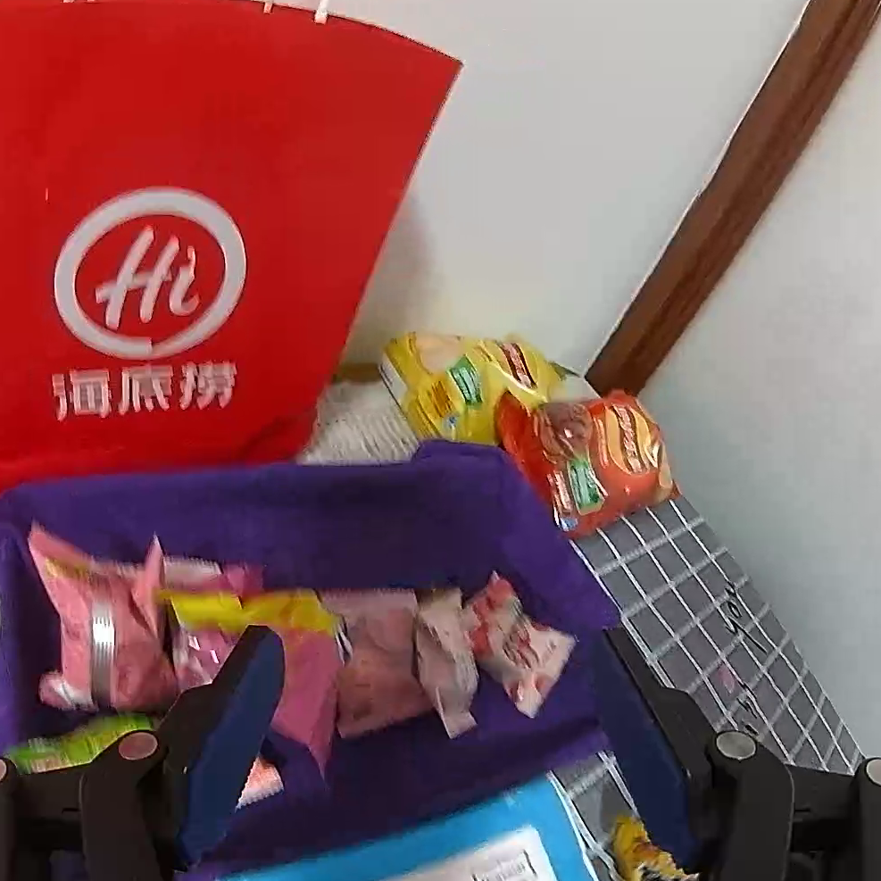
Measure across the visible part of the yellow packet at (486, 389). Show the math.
Actual size ~ 14.4 cm
Endpoints: (386, 384), (549, 393)
Apparent size = sqrt((549 - 386)**2 + (393 - 384)**2) = 163 px
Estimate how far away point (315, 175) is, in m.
0.193
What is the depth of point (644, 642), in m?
0.378
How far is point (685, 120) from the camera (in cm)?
41.5
